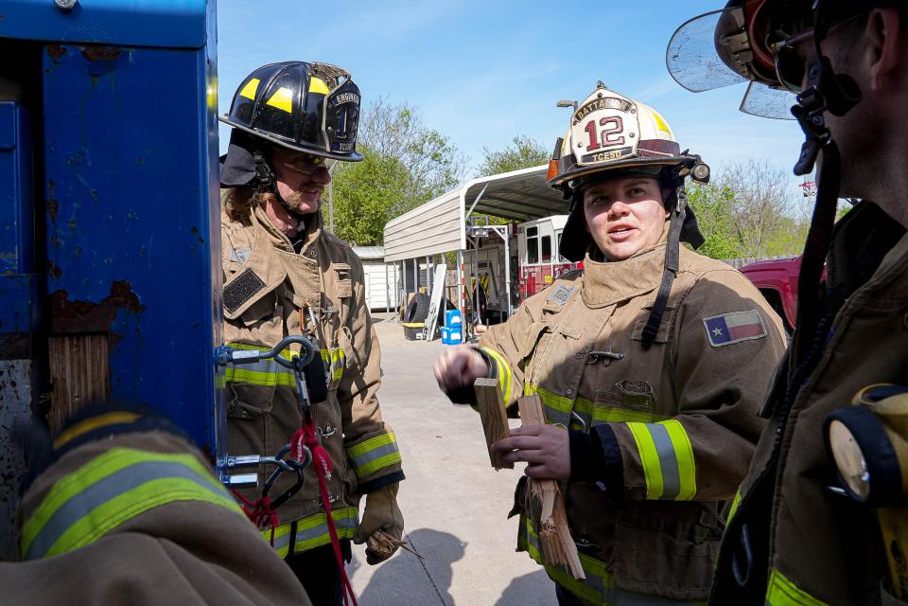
Along the viewing direction, how far away is the tan firefighting glove at pixel (x=381, y=525)? No need to be exact. Say it as you would aloud.
One hundred ninety-one centimetres
